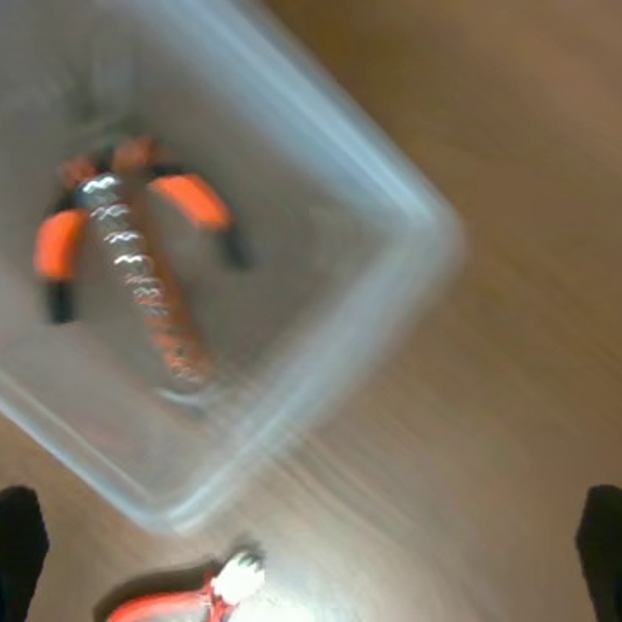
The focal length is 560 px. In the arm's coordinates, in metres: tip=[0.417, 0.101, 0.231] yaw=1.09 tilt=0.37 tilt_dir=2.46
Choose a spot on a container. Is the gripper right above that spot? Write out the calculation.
Container: at (327, 329)
Spot straight below the gripper: (275, 339)
Error right in the picture ≈ 0.032 m
Error up in the picture ≈ 0.006 m
Picture right, in the arm's axes = (cos(yaw), sin(yaw)) = (cos(1.09), sin(1.09)) = (0.462, 0.887)
Picture up, in the arm's axes = (-sin(yaw), cos(yaw)) = (-0.887, 0.462)
Move = error right · picture right + error up · picture up = 0.032 · (0.462, 0.887) + 0.006 · (-0.887, 0.462) = (0.009, 0.031) m
New position = tip + move = (0.417, 0.101) + (0.009, 0.031) = (0.426, 0.132) m
Distance to move = √(0.009² + 0.031²) = 0.032 m
Lined up (within 0.02 m)? 0.032 ≥ 0.02, so no
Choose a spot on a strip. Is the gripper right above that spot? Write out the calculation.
Strip: at (156, 301)
Spot straight below the gripper: (275, 339)
Error right in the picture ≈ -0.069 m
Error up in the picture ≈ 0.023 m
Picture right, in the arm's axes = (cos(yaw), sin(yaw)) = (cos(1.09), sin(1.09)) = (0.462, 0.887)
Picture up, in the arm's axes = (-sin(yaw), cos(yaw)) = (-0.887, 0.462)
Move = error right · picture right + error up · picture up = -0.069 · (0.462, 0.887) + 0.023 · (-0.887, 0.462) = (-0.052, -0.051) m
New position = tip + move = (0.417, 0.101) + (-0.052, -0.051) = (0.365, 0.050) m
Distance to move = √((-0.052)² + (-0.051)²) = 0.073 m
Lined up (within 0.02 m)? 0.073 ≥ 0.02, so no
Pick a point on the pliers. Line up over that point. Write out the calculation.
Pliers: at (59, 244)
Spot straight below the gripper: (275, 339)
Error right in the picture ≈ -0.123 m
Error up in the picture ≈ 0.056 m
Picture right, in the arm's axes = (cos(yaw), sin(yaw)) = (cos(1.09), sin(1.09)) = (0.462, 0.887)
Picture up, in the arm's axes = (-sin(yaw), cos(yaw)) = (-0.887, 0.462)
Move = error right · picture right + error up · picture up = -0.123 · (0.462, 0.887) + 0.056 · (-0.887, 0.462) = (-0.106, -0.083) m
New position = tip + move = (0.417, 0.101) + (-0.106, -0.083) = (0.311, 0.018) m
Distance to move = √((-0.106)² + (-0.083)²) = 0.135 m
Lined up before moving (within 0.02 m)? 0.135 ≥ 0.02, so no
